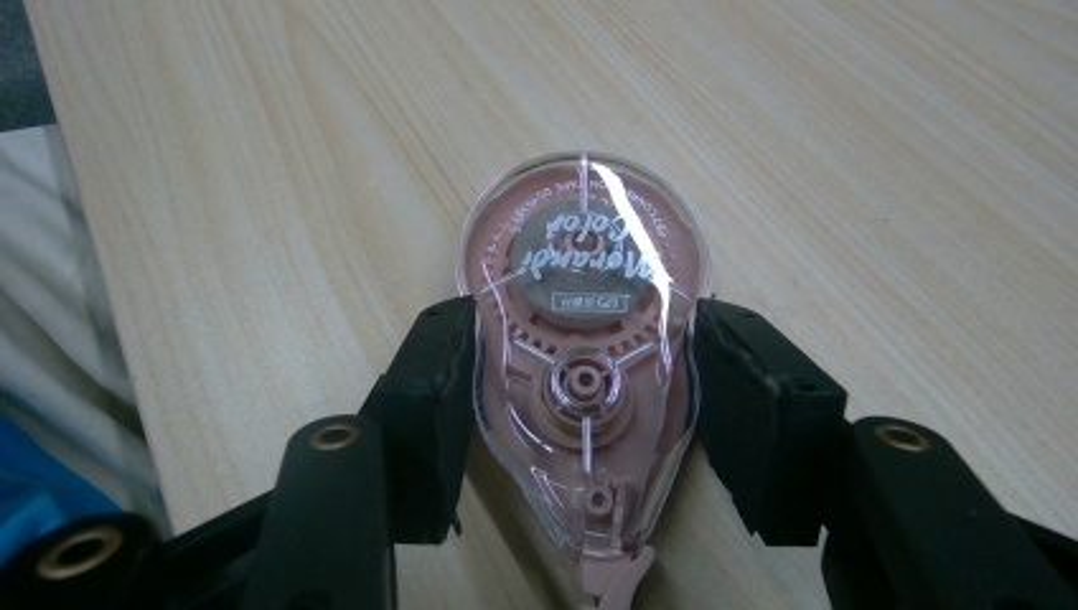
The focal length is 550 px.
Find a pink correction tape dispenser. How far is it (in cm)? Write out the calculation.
Position in the image: (580, 247)
Edge pixels: (565, 550), (588, 156)
Span in pixels = √((588 - 565)² + (550 - 156)²) = 395 px
Real span ≈ 6.8 cm
Distance = focal length × real span / span in pixels = 550 × 6.8 / 395 = 9.5 cm
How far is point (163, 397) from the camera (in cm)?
11.3
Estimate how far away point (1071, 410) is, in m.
0.114
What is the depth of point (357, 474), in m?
0.060
